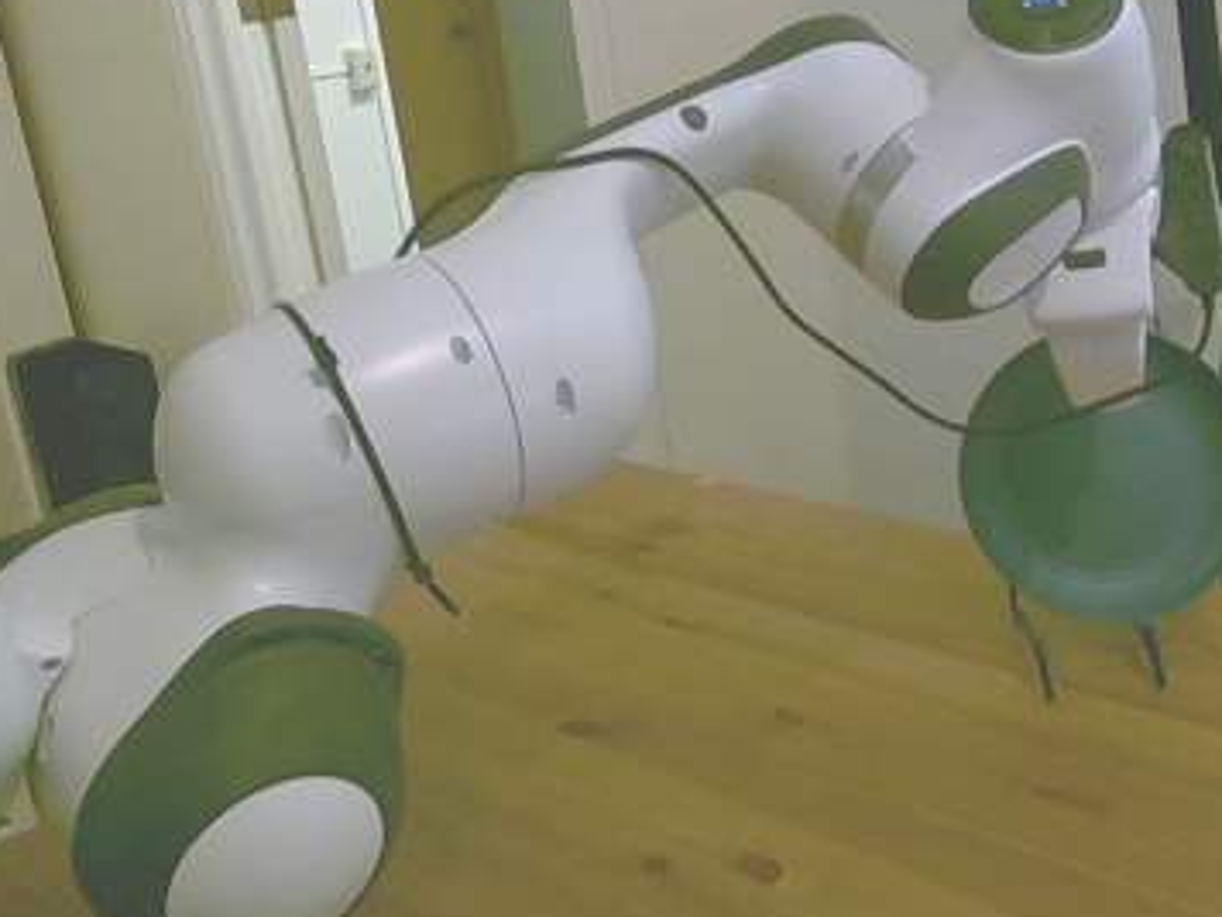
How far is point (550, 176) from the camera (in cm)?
56.4
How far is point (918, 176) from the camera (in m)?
0.61
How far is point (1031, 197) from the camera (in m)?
0.60
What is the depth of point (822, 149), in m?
0.64
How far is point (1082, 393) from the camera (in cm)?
73.3
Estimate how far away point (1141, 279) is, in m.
0.68
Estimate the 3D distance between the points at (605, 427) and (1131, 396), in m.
0.36
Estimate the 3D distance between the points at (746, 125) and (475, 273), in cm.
21.0
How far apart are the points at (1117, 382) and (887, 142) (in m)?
0.21
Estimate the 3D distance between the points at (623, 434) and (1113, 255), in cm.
30.6
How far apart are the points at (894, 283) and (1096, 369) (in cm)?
15.9
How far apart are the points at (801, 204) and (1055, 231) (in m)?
0.12
